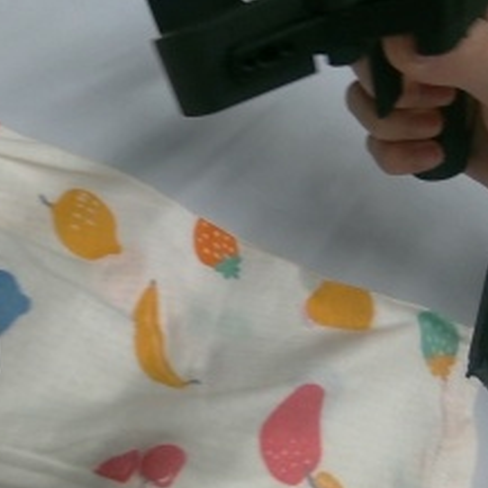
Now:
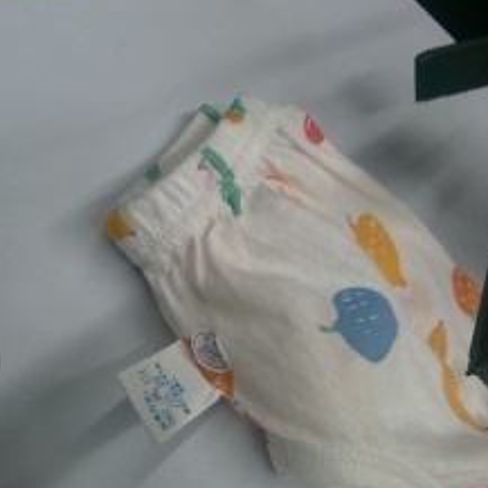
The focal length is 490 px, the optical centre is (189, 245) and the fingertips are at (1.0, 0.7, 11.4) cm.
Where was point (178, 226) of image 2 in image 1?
out of view
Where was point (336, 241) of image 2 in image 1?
out of view
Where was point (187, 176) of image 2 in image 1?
out of view
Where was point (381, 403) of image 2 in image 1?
[2, 386]
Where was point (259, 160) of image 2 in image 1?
out of view
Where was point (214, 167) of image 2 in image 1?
out of view
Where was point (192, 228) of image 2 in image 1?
out of view
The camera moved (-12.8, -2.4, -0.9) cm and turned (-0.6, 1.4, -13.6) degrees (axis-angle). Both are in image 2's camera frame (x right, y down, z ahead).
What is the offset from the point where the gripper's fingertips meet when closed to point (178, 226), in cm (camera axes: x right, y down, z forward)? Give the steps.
Match in image 1: out of view, so can't triangulate
Depth ≈ 15.1 cm
Right of the camera = (x - centre x) · depth / focal length = (178 - 189) · 15.1 / 490 = -0.3 cm
Down from the camera = (y - centre y) · depth / focal length = (226 - 245) · 15.1 / 490 = -0.6 cm
From the fingertips = (right, down, depth) - fingertips = (-0.3, -0.6, 15.1) - (1.0, 0.7, 11.4) = (-1.3, -1.3, 3.7) cm
Is that point where the fingertips would close? no
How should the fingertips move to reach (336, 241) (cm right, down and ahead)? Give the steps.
Match in image 1: out of view, so can't triangulate
Depth ≈ 16.7 cm
Right of the camera = (x - centre x) · depth / focal length = (336 - 189) · 16.7 / 490 = 5.0 cm
Down from the camera = (y - centre y) · depth / focal length = (241 - 245) · 16.7 / 490 = -0.1 cm
From the fingertips = (right, down, depth) - fingertips = (5.0, -0.1, 16.7) - (1.0, 0.7, 11.4) = (4.0, -0.8, 5.3) cm
Is that point where the fingertips would close? no
